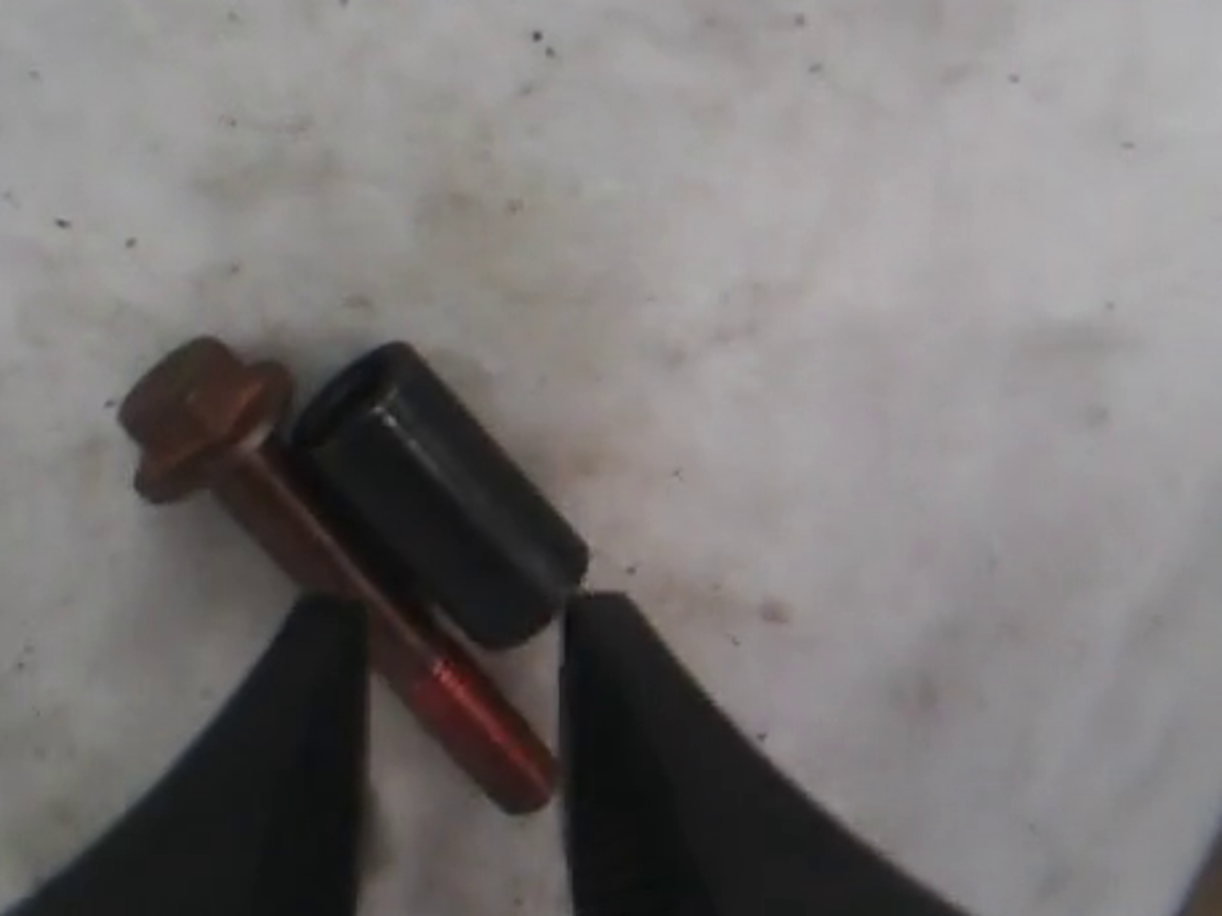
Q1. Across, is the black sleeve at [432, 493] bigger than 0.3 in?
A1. Yes

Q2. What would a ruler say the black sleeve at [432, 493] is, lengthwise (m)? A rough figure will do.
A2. Looks like 0.04 m.

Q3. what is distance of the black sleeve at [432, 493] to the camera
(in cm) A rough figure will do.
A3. I'd say 14 cm.

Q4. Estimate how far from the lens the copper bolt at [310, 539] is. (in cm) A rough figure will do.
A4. I'd estimate 14 cm.

